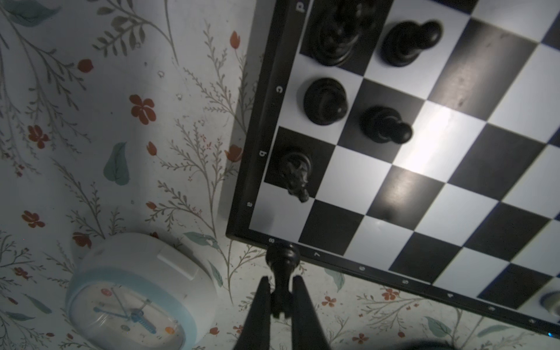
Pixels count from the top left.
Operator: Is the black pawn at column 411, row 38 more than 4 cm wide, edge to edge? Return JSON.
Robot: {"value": false}
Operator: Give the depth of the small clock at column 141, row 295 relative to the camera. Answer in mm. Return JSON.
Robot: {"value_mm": 126}
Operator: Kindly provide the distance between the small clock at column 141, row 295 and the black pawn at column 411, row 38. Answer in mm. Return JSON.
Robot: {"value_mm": 190}
